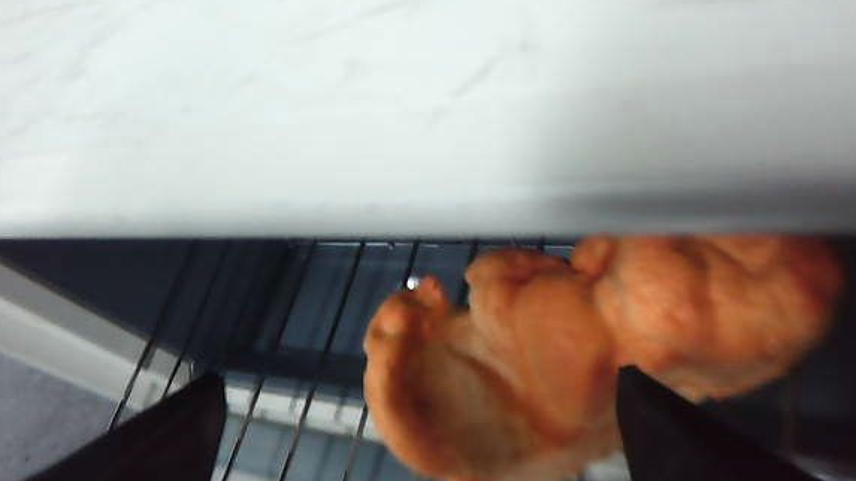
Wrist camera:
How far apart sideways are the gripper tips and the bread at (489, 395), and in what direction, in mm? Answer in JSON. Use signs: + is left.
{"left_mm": -14}

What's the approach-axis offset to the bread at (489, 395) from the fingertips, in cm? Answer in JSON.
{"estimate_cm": 2.2}

